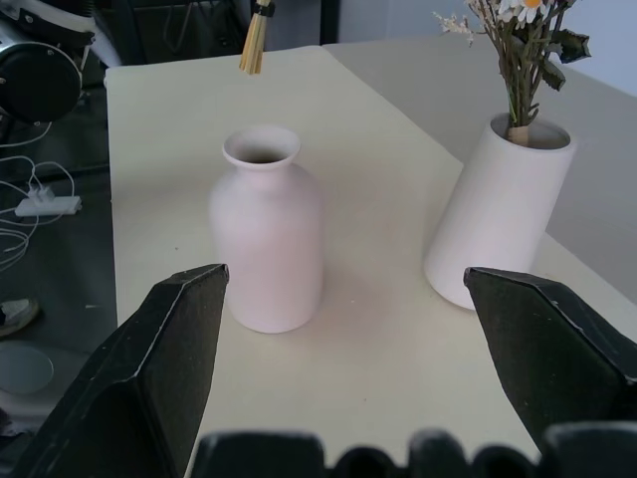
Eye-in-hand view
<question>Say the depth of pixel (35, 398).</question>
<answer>Depth: 0.374 m.</answer>
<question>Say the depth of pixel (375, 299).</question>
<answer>Depth: 0.320 m.</answer>
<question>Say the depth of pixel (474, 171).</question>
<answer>Depth: 0.259 m.</answer>
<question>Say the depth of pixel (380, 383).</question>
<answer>Depth: 0.266 m.</answer>
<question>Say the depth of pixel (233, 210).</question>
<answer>Depth: 0.233 m.</answer>
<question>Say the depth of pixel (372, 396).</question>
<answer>Depth: 0.259 m.</answer>
